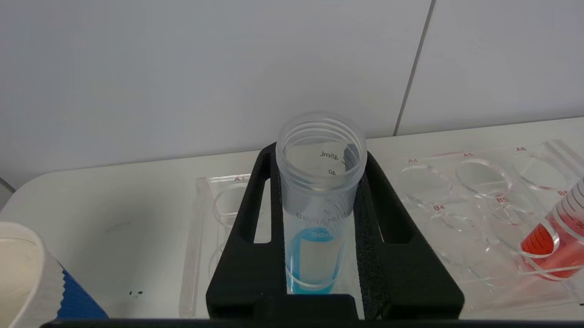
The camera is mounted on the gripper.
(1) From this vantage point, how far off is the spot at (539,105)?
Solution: Estimated at 0.315 m.
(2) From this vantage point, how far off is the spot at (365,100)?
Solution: Estimated at 0.279 m.
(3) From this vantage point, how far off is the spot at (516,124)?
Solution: Estimated at 0.329 m.
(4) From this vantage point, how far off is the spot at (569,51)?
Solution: Estimated at 0.270 m.
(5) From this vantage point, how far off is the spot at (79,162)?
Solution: Estimated at 0.290 m.
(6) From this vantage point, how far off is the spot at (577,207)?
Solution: Estimated at 0.148 m.
